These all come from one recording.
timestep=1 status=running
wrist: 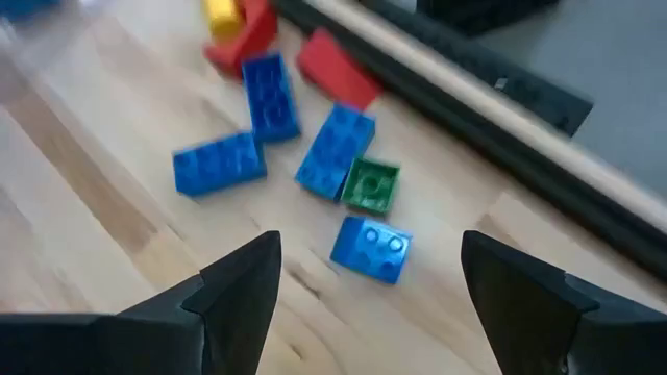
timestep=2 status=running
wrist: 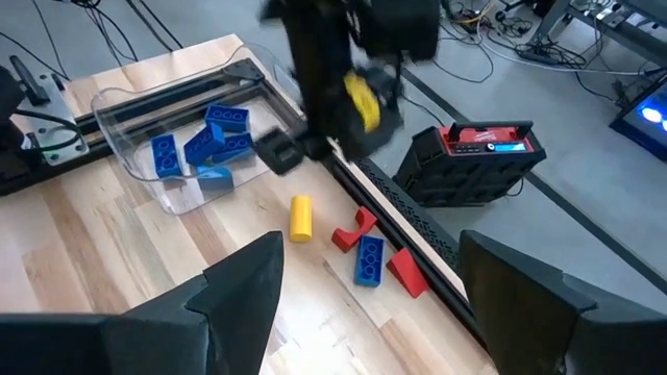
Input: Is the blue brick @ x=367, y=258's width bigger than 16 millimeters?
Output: Yes
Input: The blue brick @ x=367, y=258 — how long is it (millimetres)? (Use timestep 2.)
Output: The physical length of the blue brick @ x=367, y=258 comes to roughly 70 millimeters.
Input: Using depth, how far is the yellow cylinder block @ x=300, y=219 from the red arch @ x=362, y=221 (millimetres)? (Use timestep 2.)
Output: Straight-line distance, the yellow cylinder block @ x=300, y=219 to the red arch @ x=362, y=221: 90 millimeters.
